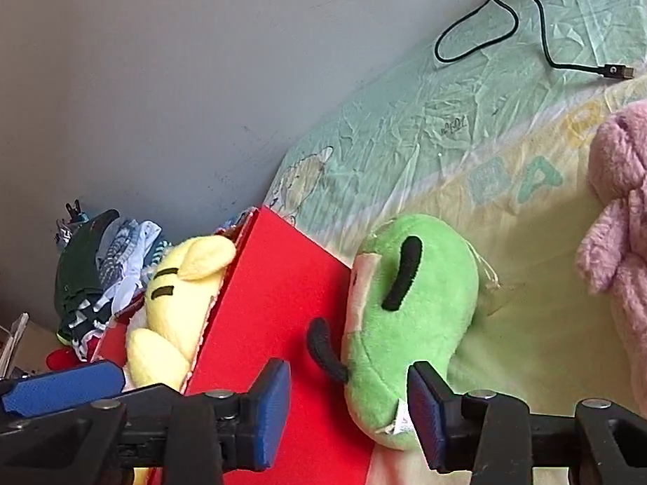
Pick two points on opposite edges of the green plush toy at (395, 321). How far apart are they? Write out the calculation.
Physical size ≈ 11.6 cm
Opposite edges: (350, 416), (443, 221)
Size in the image = sqrt((443 - 350)^2 + (416 - 221)^2) = 216 px
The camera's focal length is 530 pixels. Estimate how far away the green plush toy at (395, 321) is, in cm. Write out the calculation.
Distance from the camera = focal length * physical size / size in the image = 530 * 11.6 / 216 = 28.5 cm
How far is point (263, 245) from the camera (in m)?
0.301
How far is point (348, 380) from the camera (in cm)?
26.4
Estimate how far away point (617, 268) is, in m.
0.203
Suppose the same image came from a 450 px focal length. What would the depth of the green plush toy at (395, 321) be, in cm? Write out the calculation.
Distance from the camera = focal length * physical size / size in the image = 450 * 11.6 / 216 = 24.2 cm
